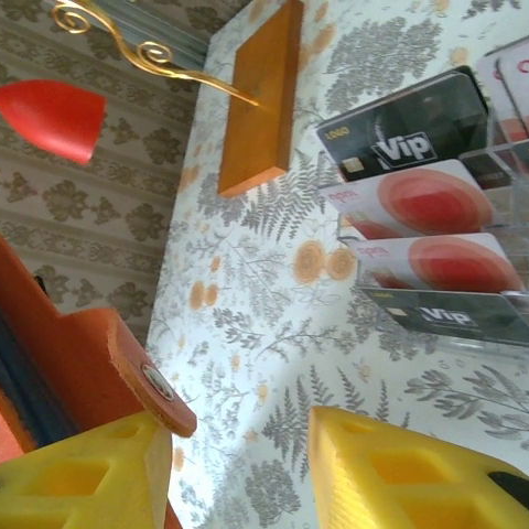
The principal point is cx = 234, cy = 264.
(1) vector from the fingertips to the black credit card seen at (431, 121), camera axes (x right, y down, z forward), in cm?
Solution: (8.5, -9.8, 9.3)
